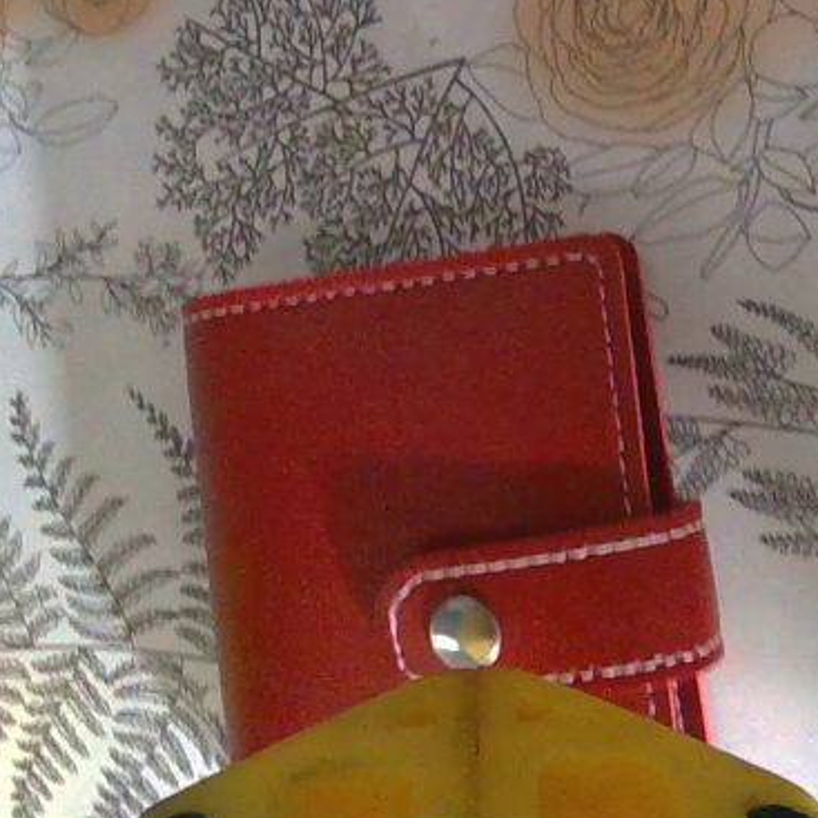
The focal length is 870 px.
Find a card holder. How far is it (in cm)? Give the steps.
Position in the image: (431, 442)
Edge pixels: (207, 535), (672, 482)
Span in the image = √((672 - 207)² + (535 - 482)²) = 468 px
Physical span ≈ 7.1 cm
Distance from the camera = focal length · physical span / span in the image = 870 · 7.1 / 468 = 13.2 cm
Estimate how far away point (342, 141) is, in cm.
15.3
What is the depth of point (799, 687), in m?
0.127
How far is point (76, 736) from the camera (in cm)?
17.1
